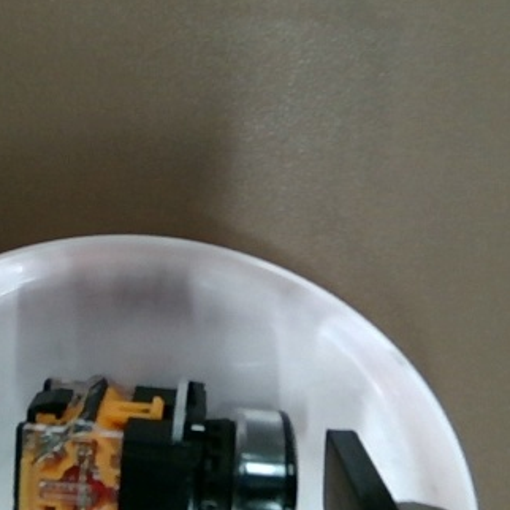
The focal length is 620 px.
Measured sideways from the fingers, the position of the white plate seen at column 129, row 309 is 0.2 inches left.
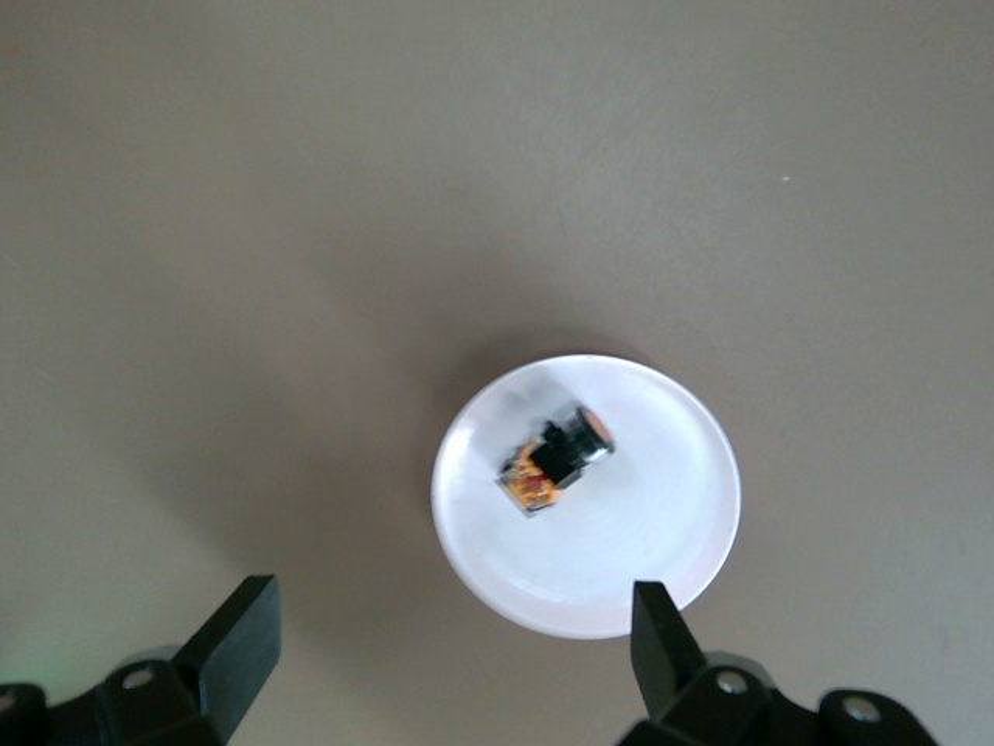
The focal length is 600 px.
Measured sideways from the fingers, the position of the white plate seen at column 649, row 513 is 4.2 inches right.
